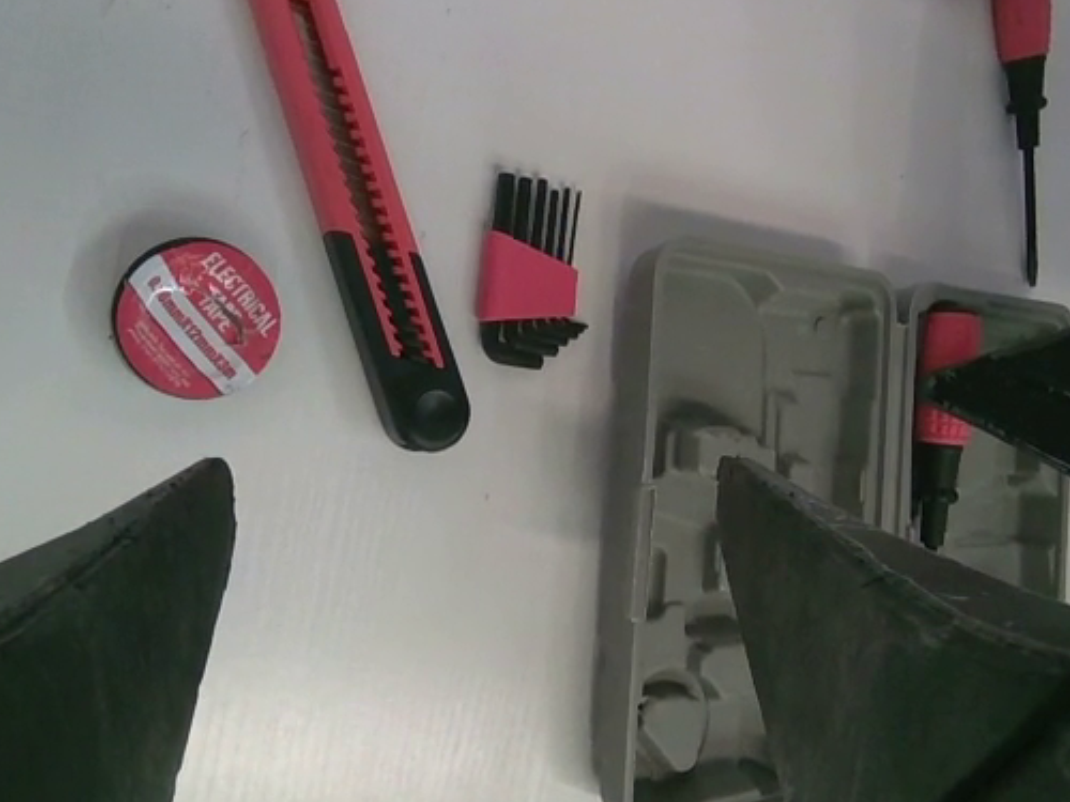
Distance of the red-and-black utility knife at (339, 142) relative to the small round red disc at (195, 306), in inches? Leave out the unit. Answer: 2.4
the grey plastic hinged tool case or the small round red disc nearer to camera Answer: small round red disc
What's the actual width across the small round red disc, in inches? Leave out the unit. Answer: 1.6
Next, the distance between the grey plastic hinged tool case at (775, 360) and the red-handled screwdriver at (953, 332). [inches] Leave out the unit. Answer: 3.0
